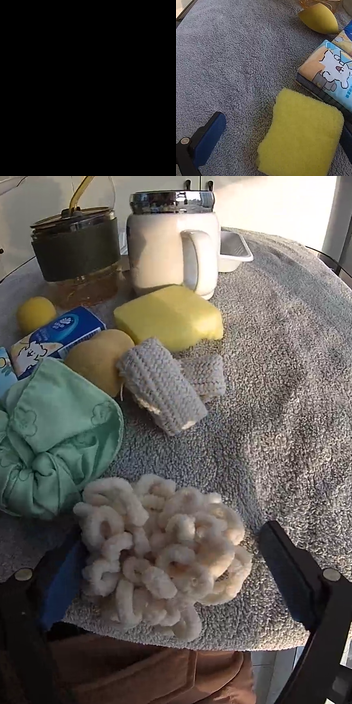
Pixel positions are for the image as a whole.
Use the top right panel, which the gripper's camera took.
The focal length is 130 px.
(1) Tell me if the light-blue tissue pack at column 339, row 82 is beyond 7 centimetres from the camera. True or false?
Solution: True.
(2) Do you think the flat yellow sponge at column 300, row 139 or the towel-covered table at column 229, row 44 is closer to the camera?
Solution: The flat yellow sponge.
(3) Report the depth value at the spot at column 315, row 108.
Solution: 8.7 centimetres.
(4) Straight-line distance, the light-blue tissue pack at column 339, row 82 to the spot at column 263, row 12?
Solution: 16.2 centimetres.
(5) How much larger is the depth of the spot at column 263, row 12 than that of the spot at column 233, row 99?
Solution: 5.8 centimetres.
